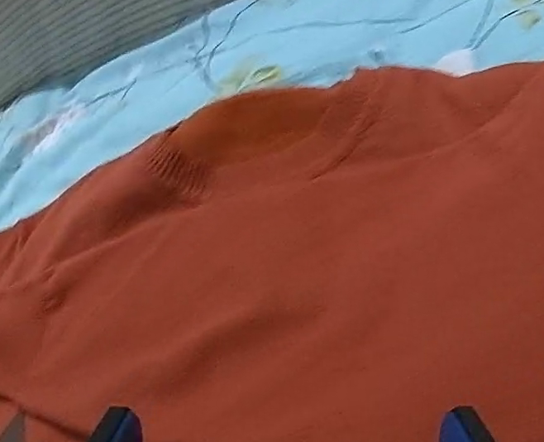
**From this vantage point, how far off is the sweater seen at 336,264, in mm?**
About 246 mm from the camera.

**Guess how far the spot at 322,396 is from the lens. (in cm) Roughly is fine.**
Around 20 cm.

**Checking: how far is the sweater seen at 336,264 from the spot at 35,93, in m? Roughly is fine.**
Just about 0.52 m.

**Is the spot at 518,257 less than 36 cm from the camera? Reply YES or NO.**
YES

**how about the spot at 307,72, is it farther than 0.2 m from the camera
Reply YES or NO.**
YES

